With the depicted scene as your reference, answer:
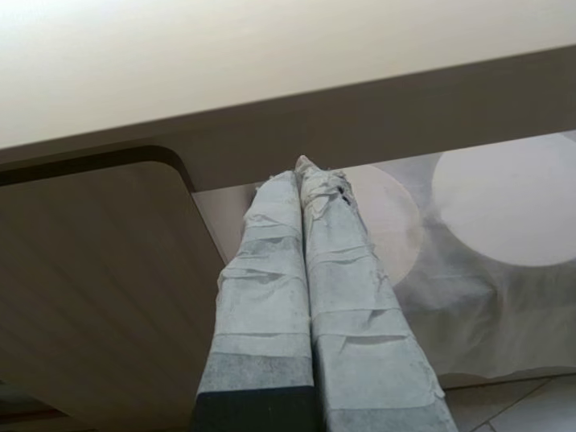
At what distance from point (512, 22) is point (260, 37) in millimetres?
177

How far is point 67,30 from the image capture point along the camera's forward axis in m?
0.432

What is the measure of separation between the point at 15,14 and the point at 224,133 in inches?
10.04

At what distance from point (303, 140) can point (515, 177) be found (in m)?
0.506

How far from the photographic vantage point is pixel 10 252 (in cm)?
47.0

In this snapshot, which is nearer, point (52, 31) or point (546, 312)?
point (52, 31)

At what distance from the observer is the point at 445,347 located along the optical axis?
0.808m

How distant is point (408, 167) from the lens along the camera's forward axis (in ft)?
2.682

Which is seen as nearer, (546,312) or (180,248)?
(180,248)

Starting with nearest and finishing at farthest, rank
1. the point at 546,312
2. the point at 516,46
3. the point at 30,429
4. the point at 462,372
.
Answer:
the point at 516,46 → the point at 546,312 → the point at 462,372 → the point at 30,429

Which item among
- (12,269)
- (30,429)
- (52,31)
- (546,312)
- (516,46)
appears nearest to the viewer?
(516,46)

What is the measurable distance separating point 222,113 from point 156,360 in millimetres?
495

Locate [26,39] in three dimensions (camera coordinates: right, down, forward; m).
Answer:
(-0.227, -0.154, 0.432)

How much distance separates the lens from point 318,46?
0.374m

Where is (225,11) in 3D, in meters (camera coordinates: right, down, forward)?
(-0.051, -0.165, 0.412)

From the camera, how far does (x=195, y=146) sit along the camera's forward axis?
0.386 metres

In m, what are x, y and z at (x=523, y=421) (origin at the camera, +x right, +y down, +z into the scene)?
(0.462, 0.405, 1.036)

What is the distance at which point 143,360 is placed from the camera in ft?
2.404

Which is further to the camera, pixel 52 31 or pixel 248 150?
pixel 52 31

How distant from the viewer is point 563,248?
71.6 cm

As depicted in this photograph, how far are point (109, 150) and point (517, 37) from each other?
0.299 meters

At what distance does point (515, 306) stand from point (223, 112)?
56.5cm

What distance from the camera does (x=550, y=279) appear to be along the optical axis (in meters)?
0.718
